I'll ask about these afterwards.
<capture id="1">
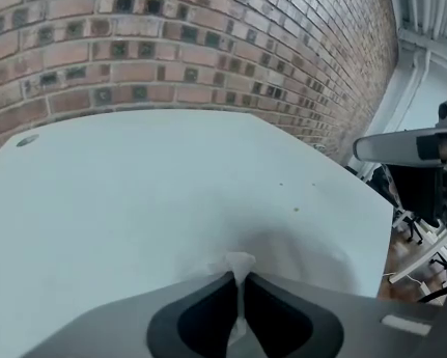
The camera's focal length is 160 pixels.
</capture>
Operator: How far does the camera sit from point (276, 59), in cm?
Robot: 55.4 centimetres
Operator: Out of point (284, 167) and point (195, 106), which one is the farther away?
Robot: Point (195, 106)
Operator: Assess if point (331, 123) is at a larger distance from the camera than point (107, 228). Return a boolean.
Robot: True
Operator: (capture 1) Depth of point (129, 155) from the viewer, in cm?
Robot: 22.1 centimetres
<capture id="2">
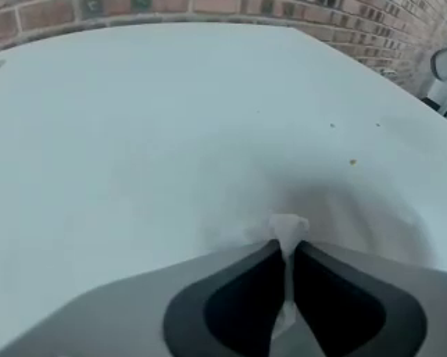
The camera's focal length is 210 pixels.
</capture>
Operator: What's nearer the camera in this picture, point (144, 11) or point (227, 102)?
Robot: Point (227, 102)
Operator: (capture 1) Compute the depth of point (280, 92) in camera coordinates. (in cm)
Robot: 67.6 centimetres
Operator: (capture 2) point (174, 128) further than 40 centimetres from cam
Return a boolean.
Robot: False
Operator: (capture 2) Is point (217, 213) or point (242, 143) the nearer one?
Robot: Point (217, 213)
